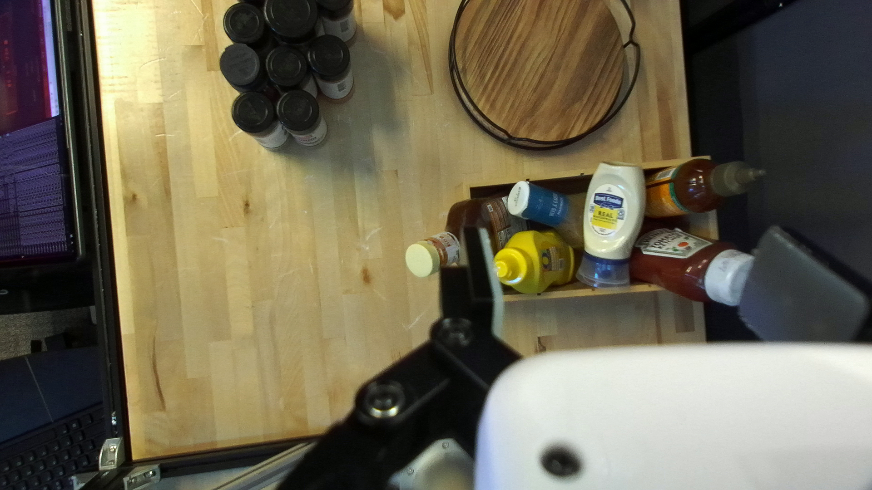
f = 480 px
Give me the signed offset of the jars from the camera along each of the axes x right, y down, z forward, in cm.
(-10.0, -17.4, 54.4)
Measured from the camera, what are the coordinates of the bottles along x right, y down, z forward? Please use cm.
(20.1, -2.6, 51.4)
